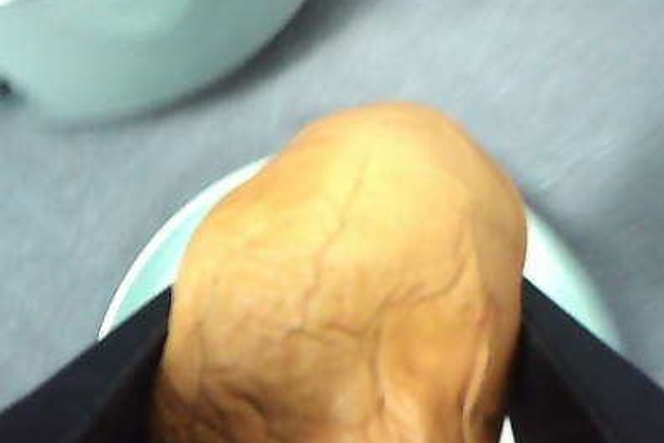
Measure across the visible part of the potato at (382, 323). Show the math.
Actual size ~ 4.6 cm
Edges: (172, 305), (515, 335)
Size in pixels = sqrt((515 - 172)**2 + (335 - 305)**2) = 344 px
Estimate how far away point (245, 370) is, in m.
0.091
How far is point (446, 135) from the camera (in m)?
0.116
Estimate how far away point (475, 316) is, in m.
0.096
